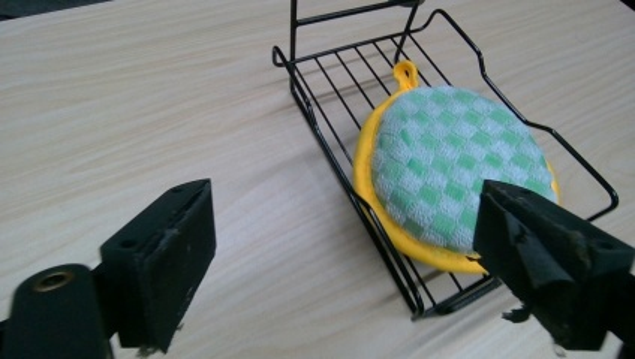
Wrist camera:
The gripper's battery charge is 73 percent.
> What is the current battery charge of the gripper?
The gripper's battery charge is 73 percent.
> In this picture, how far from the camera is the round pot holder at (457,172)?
That's 17.6cm.
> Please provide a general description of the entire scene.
The photograph shows a pale surface with a wood-like grain, on which a black wire rack stands. A round, padded item with a green and pale checkered pattern and a yellow edge rests in the rack. Dark gripper fingers are visible at the lower left and right.
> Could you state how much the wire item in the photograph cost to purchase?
The photograph cannot show its price.
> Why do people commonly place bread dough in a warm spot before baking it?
Warmth helps the yeast become active so that the dough rises.
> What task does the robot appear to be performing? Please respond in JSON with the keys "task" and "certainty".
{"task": "picking up or placing an item at the rack", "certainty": "moderate"}
